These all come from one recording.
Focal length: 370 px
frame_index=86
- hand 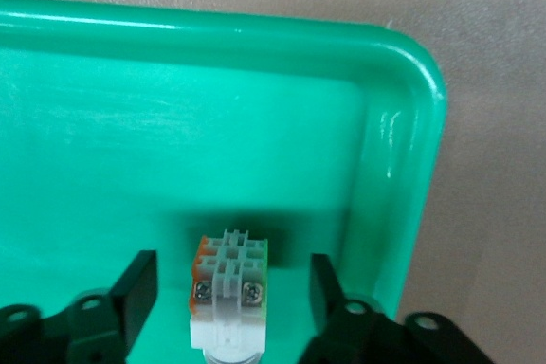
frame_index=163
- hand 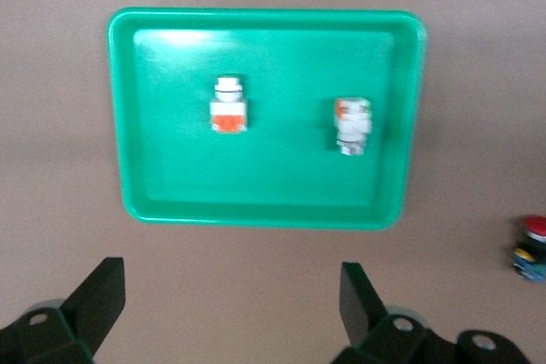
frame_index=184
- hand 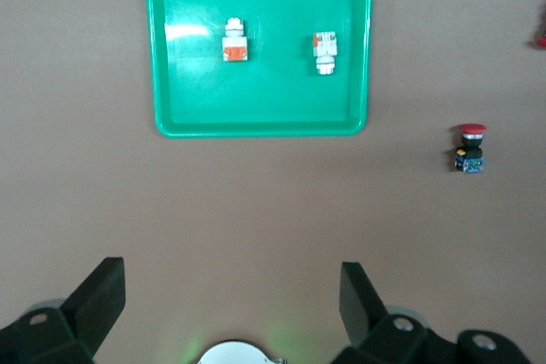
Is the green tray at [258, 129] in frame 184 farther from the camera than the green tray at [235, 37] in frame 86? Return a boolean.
True
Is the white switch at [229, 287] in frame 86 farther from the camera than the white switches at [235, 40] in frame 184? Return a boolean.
False
